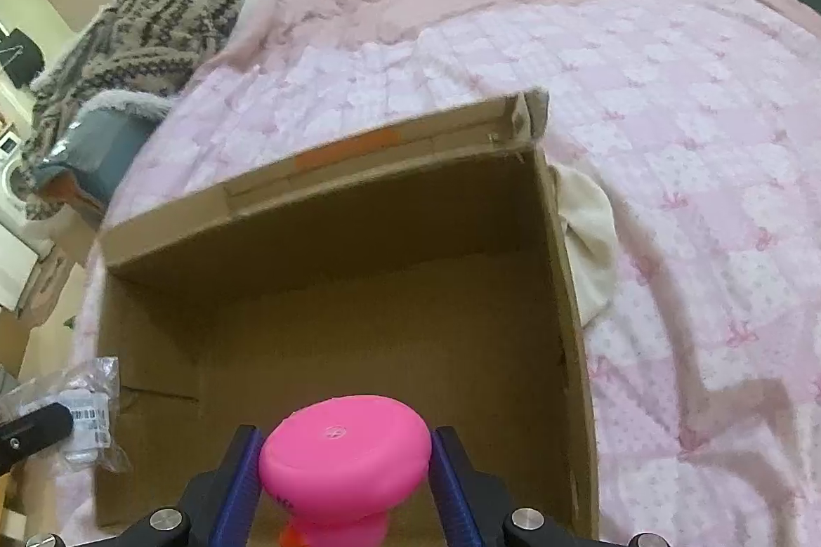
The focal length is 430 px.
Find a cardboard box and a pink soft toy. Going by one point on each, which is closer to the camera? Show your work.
Cardboard box: at (396, 262), depth ~ 28.5 cm
Pink soft toy: at (342, 461), depth ~ 9.8 cm
Depths: 9.8 < 28.5
Answer: pink soft toy
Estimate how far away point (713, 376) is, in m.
0.200
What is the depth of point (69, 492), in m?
0.383
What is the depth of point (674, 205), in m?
0.269
